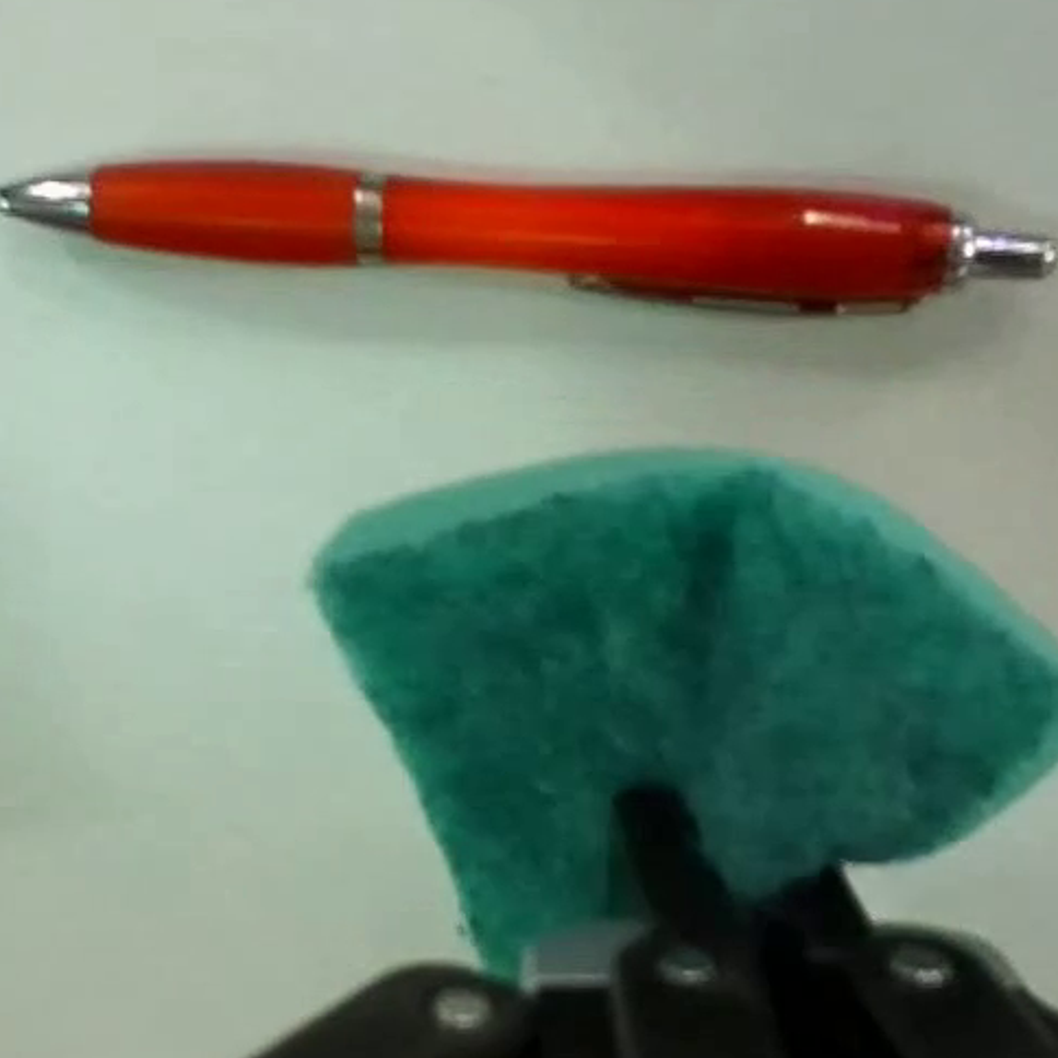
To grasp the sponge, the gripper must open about 5.9cm.
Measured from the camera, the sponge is 15.6cm away.
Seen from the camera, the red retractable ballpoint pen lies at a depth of 20.1cm.
